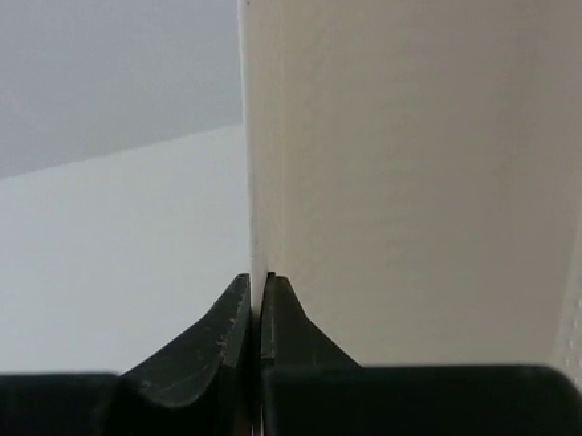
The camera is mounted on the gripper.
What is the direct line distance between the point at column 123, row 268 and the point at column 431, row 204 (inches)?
Around 20.7 in.

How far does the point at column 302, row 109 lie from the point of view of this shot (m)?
Around 0.213 m.

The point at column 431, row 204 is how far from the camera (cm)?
Around 23.2 cm.

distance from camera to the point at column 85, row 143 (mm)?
Around 680 mm.

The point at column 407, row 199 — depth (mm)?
Around 230 mm.

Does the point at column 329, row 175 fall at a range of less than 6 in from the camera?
No.

